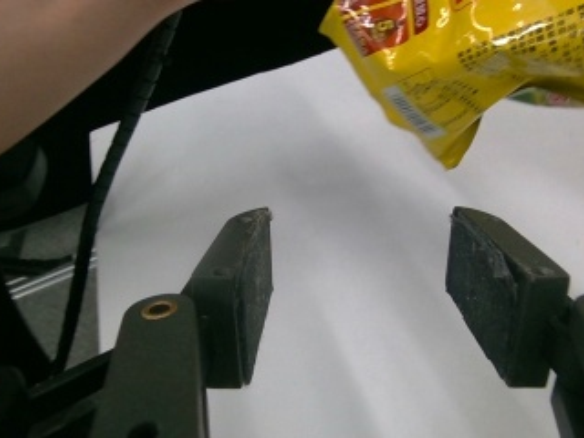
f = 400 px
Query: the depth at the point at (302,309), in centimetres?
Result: Around 22.4 cm.
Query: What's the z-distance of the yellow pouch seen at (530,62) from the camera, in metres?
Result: It's roughly 0.123 m from the lens.
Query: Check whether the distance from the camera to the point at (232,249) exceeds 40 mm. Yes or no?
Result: yes
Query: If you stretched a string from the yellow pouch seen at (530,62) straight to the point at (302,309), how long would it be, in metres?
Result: About 0.161 m apart.
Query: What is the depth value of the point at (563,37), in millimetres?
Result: It's roughly 112 mm from the lens.
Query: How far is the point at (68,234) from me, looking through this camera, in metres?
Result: The point at (68,234) sits about 1.328 m away.
